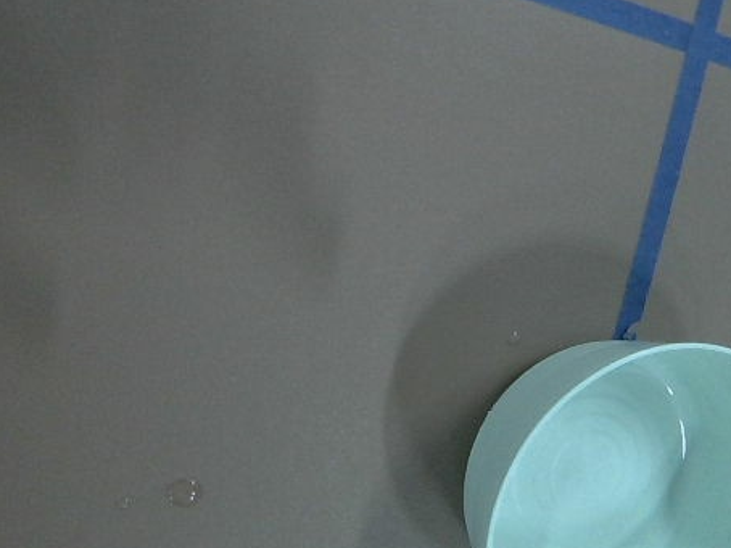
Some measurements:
Operator: From the camera's point of view, which is nearer: the spot at (x=730, y=87) or the spot at (x=7, y=490)?
Robot: Pretty sure it's the spot at (x=7, y=490).
Operator: Please report the distance between the lens and the spot at (x=90, y=305). Measure in centimeters. Roughly is fine.
Robot: Estimated at 22 cm.
Operator: How far off is the spot at (x=346, y=107) from whoever took this picture? Measure in centimeters. Roughly is fine.
Robot: It's roughly 22 cm from the lens.
Operator: Tell me the distance from the camera to the spot at (x=108, y=58). Measure in centimeters. Roughly is fine.
Robot: The camera is 20 cm from the spot at (x=108, y=58).
Operator: What's the depth to the spot at (x=652, y=532)? Measure in centimeters. Roughly is fine.
Robot: The camera is 27 cm from the spot at (x=652, y=532).
